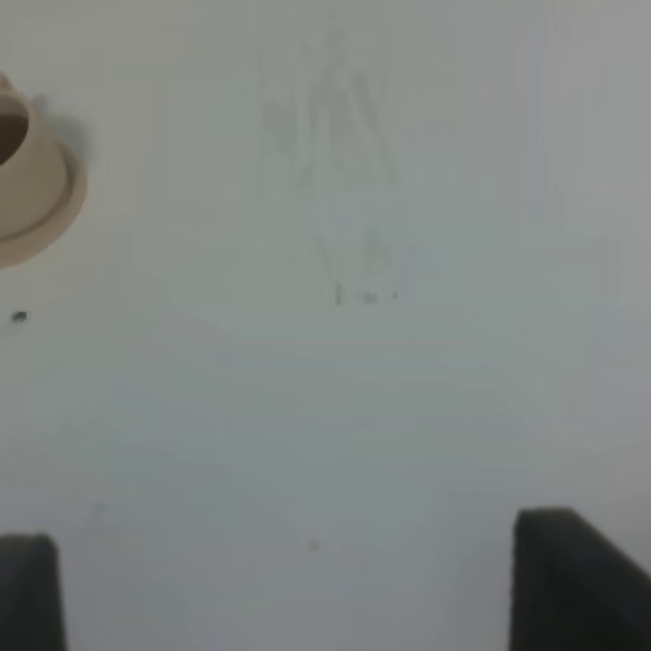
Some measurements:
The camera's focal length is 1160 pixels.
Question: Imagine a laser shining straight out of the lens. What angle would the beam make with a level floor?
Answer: About 53°

